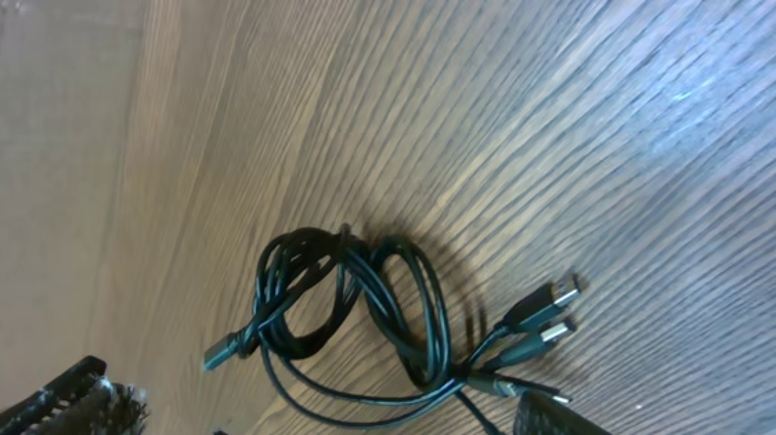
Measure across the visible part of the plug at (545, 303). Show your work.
Physical size ≈ 3.9 cm
Edge pixels: (511, 328), (576, 281)
Size in the image = sqrt((576 - 511)^2 + (328 - 281)^2) = 80 px
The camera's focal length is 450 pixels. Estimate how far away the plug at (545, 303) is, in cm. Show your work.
Depth = focal length * physical size / size in the image = 450 * 3.9 / 80 = 21.9 cm
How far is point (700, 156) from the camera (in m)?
0.175
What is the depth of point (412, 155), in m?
0.267
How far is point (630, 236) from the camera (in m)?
0.197
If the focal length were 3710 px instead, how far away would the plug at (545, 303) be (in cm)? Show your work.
Depth = focal length * physical size / size in the image = 3710 * 3.9 / 80 = 180.9 cm
